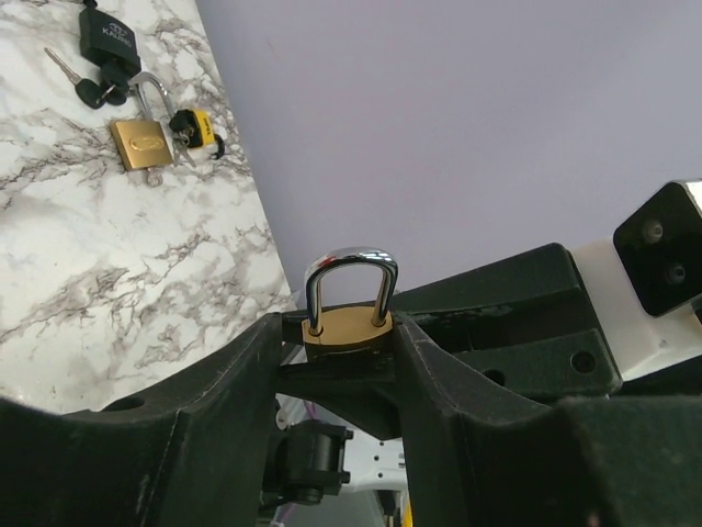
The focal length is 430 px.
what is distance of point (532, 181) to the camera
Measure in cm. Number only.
62.4

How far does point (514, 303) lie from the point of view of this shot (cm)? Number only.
16.9

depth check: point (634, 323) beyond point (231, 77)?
No

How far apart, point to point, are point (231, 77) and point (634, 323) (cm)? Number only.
70.1

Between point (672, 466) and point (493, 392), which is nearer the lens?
point (672, 466)

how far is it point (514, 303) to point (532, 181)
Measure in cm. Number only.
51.5

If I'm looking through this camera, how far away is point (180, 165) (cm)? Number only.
54.5

